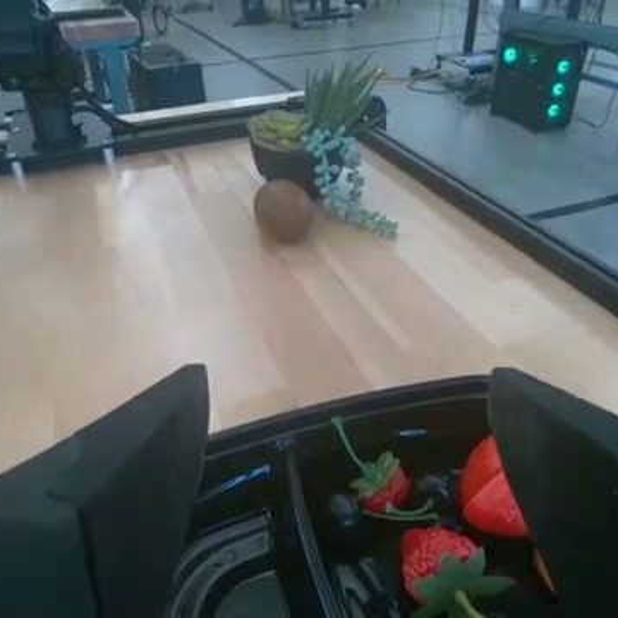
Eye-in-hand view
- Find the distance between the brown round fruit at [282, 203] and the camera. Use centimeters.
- 48.8 centimeters
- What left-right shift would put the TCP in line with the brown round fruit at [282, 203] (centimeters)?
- Left: 2.8 centimeters
